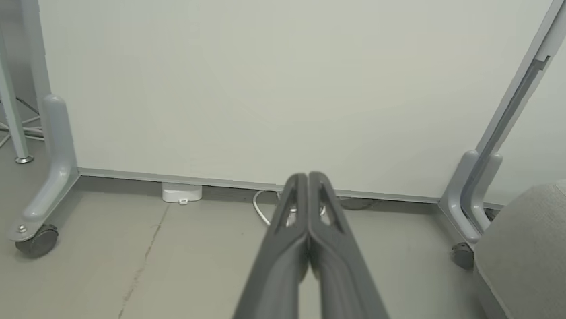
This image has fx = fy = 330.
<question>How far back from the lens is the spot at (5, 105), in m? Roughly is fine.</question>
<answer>0.81</answer>
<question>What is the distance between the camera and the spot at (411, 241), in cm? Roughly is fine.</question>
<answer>83</answer>
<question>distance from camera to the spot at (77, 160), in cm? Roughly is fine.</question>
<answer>76</answer>
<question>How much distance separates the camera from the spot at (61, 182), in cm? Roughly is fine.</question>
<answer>72</answer>
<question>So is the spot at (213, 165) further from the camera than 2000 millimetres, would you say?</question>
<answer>No.</answer>
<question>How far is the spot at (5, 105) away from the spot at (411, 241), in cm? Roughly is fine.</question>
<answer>104</answer>
